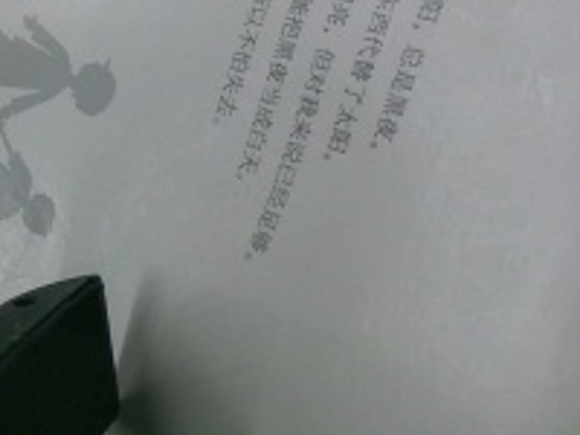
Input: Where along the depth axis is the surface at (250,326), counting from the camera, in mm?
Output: Approx. 83mm.
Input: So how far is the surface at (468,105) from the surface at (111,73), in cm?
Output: Approx. 6cm.
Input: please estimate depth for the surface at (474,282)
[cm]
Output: Approx. 7cm.
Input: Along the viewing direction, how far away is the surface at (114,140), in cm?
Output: Approx. 11cm.
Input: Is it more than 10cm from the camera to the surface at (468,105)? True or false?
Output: False.
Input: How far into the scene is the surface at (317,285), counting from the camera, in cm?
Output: Approx. 8cm.
